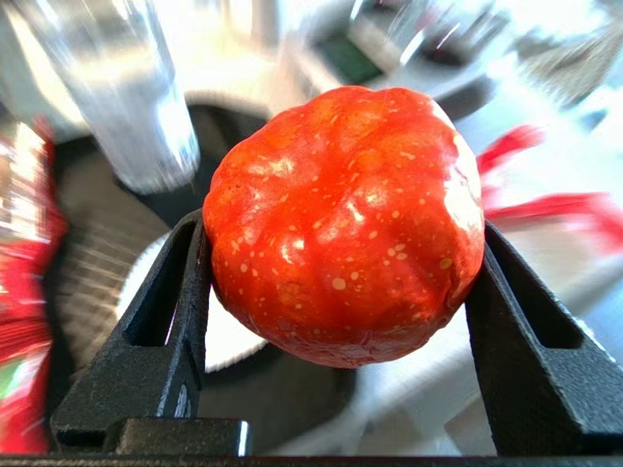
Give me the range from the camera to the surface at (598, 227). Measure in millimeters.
309 mm.

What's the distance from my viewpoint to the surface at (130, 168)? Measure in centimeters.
30.3 cm.

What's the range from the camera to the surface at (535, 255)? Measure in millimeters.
300 mm.

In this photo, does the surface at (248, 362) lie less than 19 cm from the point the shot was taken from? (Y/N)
N.

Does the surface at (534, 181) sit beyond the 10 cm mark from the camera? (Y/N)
Y.

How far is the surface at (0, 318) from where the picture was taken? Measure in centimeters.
22.6 cm.

